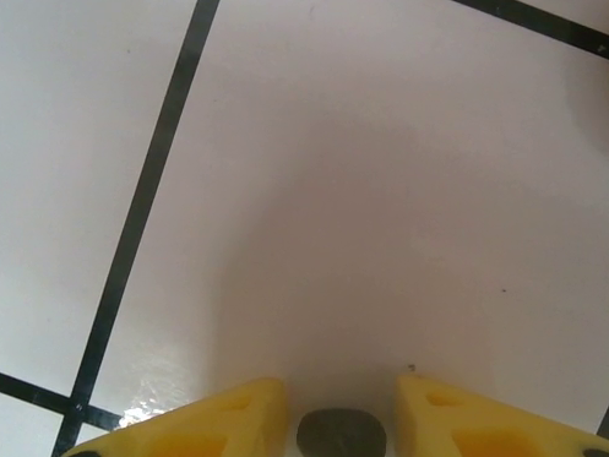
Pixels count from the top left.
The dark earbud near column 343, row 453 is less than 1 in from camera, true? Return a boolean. false
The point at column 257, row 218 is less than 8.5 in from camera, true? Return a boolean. true
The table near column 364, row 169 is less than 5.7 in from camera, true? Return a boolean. true
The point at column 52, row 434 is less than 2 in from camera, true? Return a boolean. false
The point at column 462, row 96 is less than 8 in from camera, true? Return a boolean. true
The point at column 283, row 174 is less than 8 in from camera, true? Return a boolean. true
